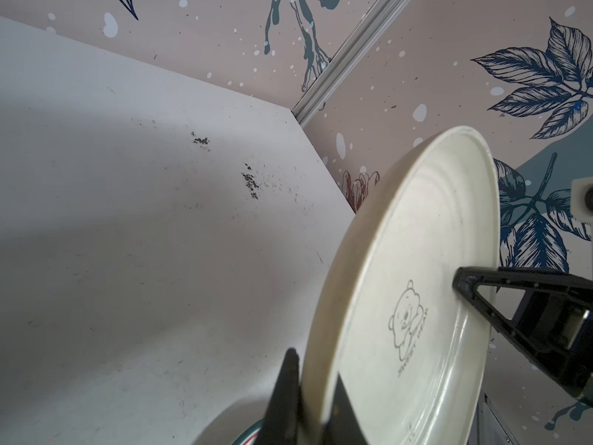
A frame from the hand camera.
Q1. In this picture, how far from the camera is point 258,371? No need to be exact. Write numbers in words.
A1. Twenty-six centimetres

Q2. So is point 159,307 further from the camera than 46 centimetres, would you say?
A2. No

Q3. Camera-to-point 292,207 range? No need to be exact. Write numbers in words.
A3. Forty-four centimetres

